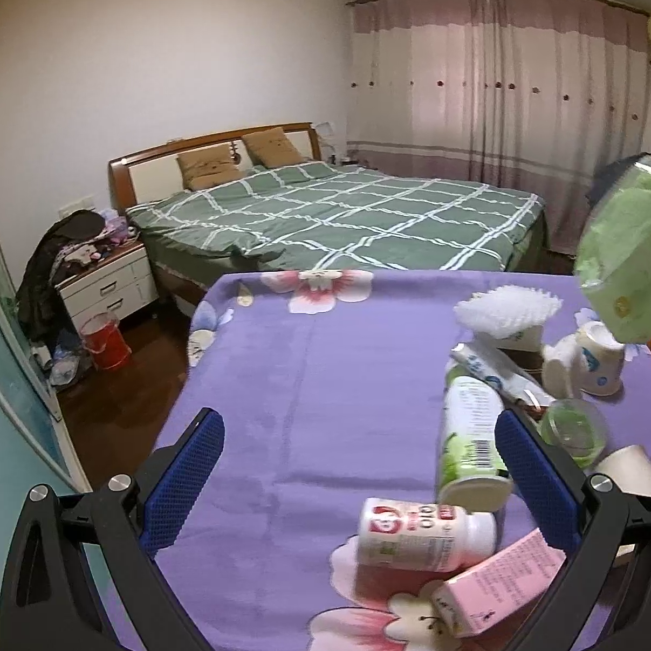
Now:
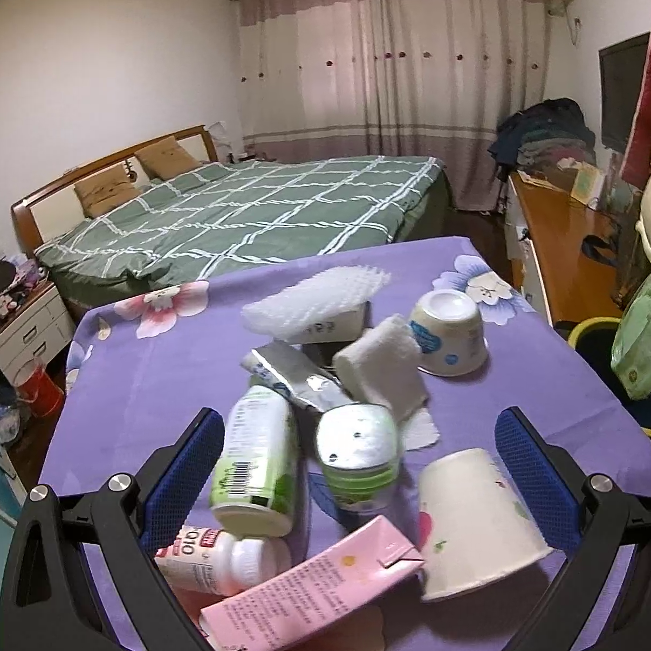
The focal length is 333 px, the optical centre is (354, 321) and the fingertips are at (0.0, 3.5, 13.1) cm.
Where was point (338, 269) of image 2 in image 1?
[515, 287]
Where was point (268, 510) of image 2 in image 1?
[510, 482]
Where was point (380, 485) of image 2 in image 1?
[585, 465]
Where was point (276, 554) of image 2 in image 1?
[495, 528]
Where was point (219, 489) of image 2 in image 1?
[463, 463]
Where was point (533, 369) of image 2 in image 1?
out of view
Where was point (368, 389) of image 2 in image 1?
[570, 392]
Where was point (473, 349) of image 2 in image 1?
[616, 375]
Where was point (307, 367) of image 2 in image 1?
[507, 366]
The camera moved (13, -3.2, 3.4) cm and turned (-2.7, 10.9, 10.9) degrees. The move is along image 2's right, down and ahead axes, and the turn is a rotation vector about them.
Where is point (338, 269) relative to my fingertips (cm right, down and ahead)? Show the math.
Match in image 1: (515, 287)
Lens distortion: too large to triangulate
Depth ≈ 36.1 cm
Right of the camera = (x − centre x) × depth ÷ focal length = (338 − 354) × 36.1 ÷ 333 = -1.7 cm
Down from the camera = (y − centre y) × depth ÷ focal length = (269 − 321) × 36.1 ÷ 333 = -5.6 cm
From the fingertips = (right, down, depth) − fingertips = (-1.7, -5.6, 36.1) − (0.0, 3.5, 13.1) = (-1.7, -9.1, 23.0) cm
Would closing now pinch that exact spot? no
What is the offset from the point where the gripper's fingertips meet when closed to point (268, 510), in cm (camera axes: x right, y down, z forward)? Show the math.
Match in image 1: (510, 482)
Lens distortion: too large to triangulate
Depth ≈ 16.4 cm
Right of the camera ≈ -4.9 cm
Down from the camera ≈ 10.8 cm
From the fingertips = (right, down, depth) − fingertips = (-4.9, 10.8, 16.4) − (0.0, 3.5, 13.1) = (-4.9, 7.3, 3.3) cm
Would closing now pinch that exact spot? no
